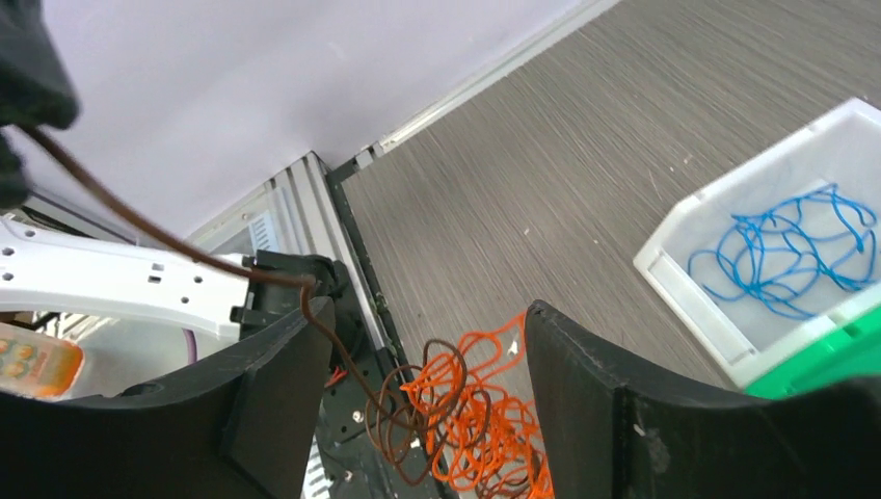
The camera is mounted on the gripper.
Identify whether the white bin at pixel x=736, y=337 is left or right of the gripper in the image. Right
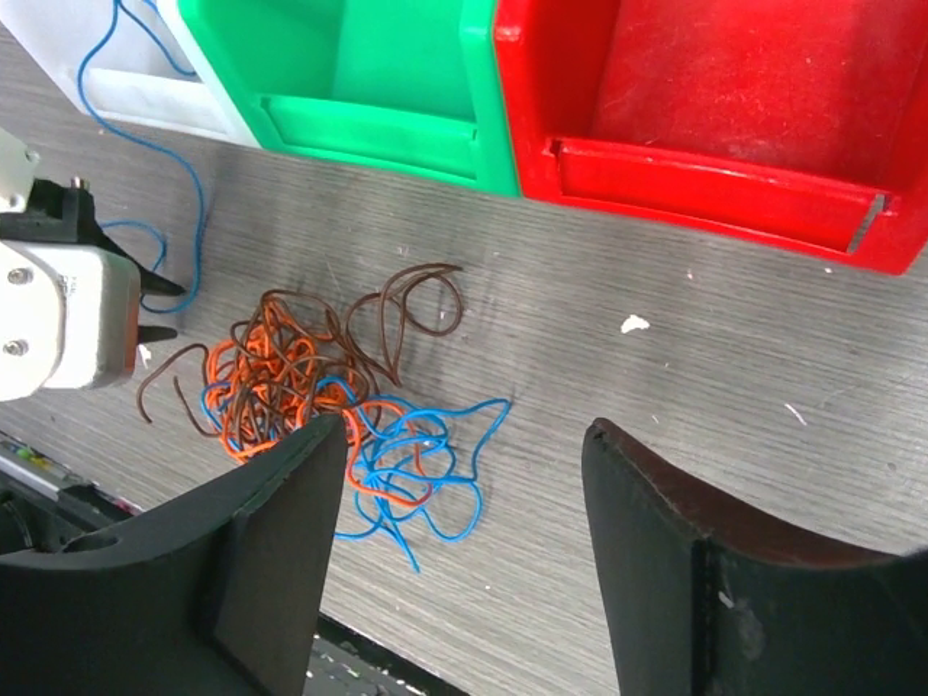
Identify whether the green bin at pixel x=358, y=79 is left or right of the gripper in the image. Left
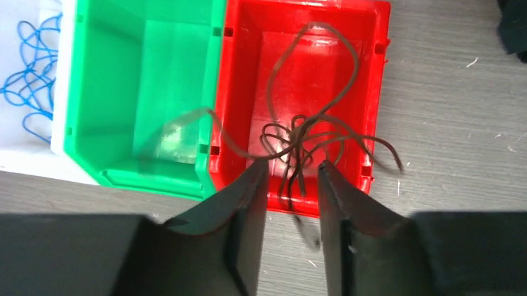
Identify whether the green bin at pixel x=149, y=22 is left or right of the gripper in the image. Left
